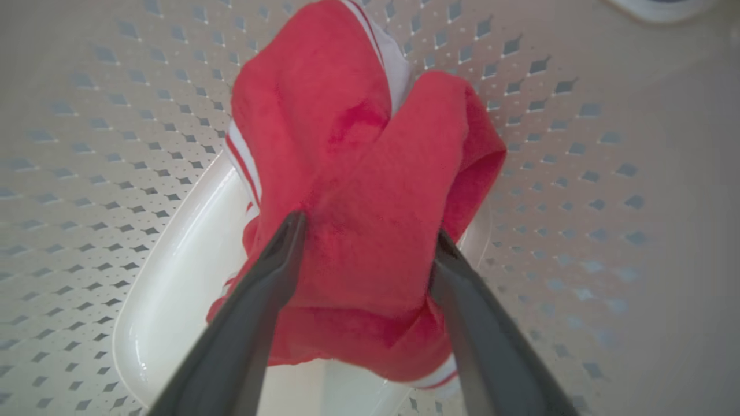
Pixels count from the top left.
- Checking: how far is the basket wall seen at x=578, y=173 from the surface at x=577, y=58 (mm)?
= 46
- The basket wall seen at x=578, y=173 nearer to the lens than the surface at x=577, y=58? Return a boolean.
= False
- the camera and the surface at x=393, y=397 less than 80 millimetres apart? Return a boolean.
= False
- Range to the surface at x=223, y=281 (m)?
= 0.190
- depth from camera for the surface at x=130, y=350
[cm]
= 17.6
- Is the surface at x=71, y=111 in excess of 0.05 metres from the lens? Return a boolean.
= True
